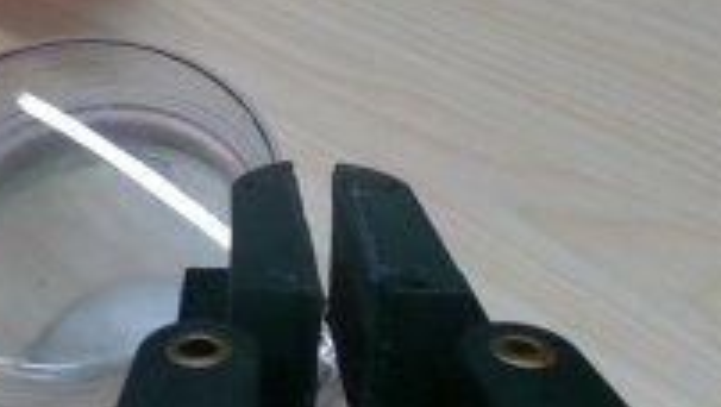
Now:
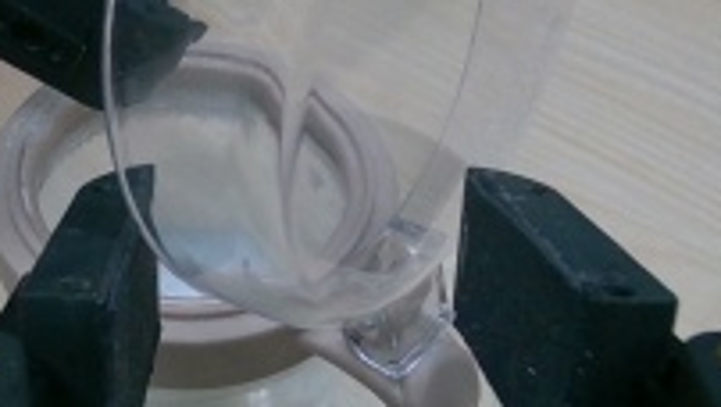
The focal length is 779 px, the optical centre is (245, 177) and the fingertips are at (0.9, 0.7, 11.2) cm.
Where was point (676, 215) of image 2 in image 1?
[671, 181]
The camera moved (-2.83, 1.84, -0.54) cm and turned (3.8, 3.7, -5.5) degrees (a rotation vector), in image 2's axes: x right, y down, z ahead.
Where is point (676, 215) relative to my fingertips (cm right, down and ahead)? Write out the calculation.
In image 1: (671, 181)
Lens distortion: small
Without the rotation = (671, 181) rotated by (-3.8, -3.7, 5.5) degrees = (605, 269)
Shift in x = 605 - 676 = -71 px
Pixels from centre = 605 - 245 = 360 px
Depth = (focal length · move right - pixels from centre · move ahead) / shift = (779 · (-2.83) - 360 · (-0.54)) / (-71) = (-2204.57 - (-194.4)) / (-71) = -2010.17 / (-71) = 28.3 cm
Right of the camera = (x - centre x) · depth / focal length = (676 - 245) · 28.3 / 779 = 15.7 cm
Down from the camera = (y - centre y) · depth / focal length = (215 - 177) · 28.3 / 779 = 1.4 cm
Offset = (right, down, depth) - fingertips = (15.7, 1.4, 28.3) - (0.9, 0.7, 11.2) = (14.8, 0.7, 17.1) cm
Between the fingers? no
